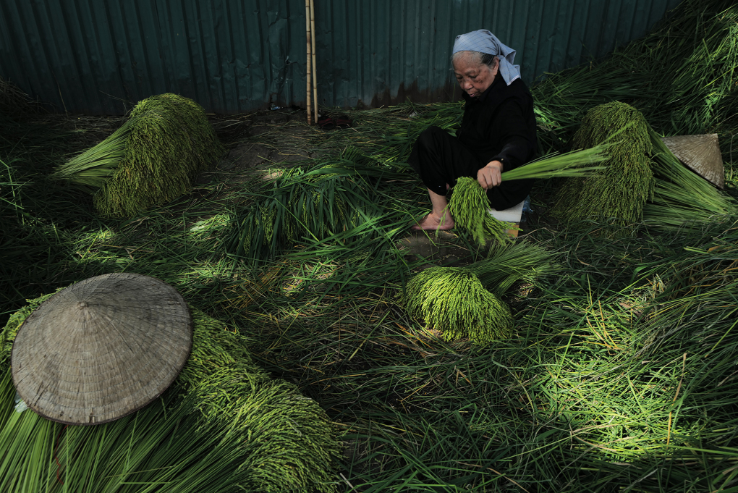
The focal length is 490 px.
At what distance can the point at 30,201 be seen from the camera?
287 centimetres

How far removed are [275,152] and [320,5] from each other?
1.28 metres

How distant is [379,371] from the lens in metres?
2.03

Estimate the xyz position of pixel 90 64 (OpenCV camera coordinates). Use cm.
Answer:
(-228, -149, 397)

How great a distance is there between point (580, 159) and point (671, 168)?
98 centimetres

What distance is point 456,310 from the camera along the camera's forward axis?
6.67 feet

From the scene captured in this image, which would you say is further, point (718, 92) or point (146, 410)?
point (718, 92)

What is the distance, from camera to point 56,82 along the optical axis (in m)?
4.02

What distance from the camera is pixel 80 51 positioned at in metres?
3.93

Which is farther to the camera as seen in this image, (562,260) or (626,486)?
(562,260)

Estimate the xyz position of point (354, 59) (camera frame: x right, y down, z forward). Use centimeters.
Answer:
(-12, -155, 400)

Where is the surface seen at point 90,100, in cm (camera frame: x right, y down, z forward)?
(-235, -122, 409)

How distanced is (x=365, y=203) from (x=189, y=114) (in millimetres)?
1473

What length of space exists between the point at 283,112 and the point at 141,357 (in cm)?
296

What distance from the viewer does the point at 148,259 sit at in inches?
105

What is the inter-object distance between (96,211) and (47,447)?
1980mm

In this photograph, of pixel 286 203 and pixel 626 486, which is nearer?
pixel 626 486

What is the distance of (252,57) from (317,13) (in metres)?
0.64

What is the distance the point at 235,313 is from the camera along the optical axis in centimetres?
229

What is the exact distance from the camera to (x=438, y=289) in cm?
210

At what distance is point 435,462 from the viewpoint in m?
1.62

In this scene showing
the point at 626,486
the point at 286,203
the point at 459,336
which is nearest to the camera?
the point at 626,486

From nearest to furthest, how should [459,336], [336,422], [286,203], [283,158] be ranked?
1. [336,422]
2. [459,336]
3. [286,203]
4. [283,158]
